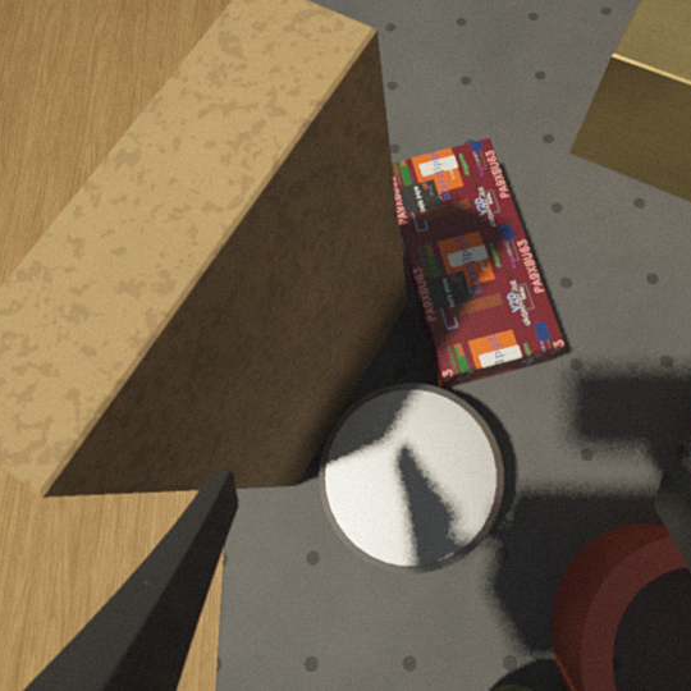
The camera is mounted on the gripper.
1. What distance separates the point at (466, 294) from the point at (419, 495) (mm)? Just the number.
99
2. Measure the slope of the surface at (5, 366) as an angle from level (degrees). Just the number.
0
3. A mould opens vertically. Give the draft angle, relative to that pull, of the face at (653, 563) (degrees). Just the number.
90
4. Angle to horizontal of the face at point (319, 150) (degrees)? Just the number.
90
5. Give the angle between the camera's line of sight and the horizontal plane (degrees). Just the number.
72
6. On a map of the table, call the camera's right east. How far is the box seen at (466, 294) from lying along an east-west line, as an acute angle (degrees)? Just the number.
77
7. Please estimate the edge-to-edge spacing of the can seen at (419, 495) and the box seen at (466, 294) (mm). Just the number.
5
